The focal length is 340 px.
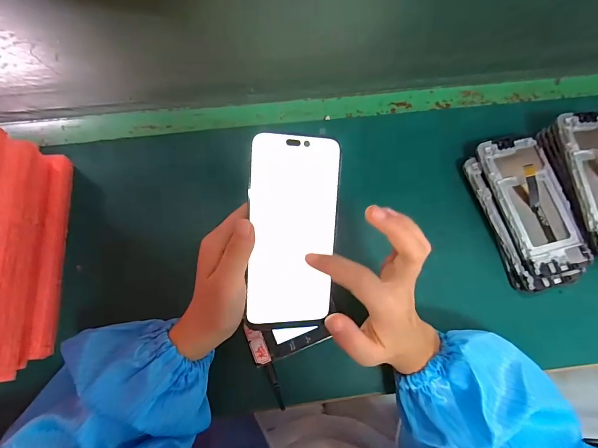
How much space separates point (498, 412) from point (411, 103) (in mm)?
340

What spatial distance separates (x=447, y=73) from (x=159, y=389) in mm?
880

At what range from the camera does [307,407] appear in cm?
51.7

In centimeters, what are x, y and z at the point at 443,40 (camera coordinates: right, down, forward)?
(33.6, -42.6, 80.3)

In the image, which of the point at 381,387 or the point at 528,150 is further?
the point at 528,150

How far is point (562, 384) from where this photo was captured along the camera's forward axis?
1050mm

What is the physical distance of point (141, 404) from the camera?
0.247 m

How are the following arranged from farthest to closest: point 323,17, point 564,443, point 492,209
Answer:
point 323,17 → point 492,209 → point 564,443

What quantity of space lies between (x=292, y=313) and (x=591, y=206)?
33.5cm

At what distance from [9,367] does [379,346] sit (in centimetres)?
29.9

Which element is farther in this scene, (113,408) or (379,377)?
(379,377)

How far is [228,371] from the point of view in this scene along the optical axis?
17.55 inches

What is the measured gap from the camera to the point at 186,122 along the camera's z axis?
411 mm

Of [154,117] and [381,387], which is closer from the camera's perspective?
[381,387]

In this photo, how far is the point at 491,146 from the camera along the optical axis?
39.2cm

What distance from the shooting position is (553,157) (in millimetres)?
398

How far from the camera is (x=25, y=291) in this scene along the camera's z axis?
0.962 ft

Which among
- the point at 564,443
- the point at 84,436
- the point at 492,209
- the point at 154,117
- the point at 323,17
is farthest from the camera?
the point at 323,17

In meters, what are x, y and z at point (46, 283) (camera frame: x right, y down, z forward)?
(-0.247, 0.058, 0.323)

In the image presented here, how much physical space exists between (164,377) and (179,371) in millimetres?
12

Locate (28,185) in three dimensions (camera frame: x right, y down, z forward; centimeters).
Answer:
(-24.7, -3.5, 30.4)

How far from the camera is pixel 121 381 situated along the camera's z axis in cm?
25.0

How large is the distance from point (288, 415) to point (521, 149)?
0.473 meters
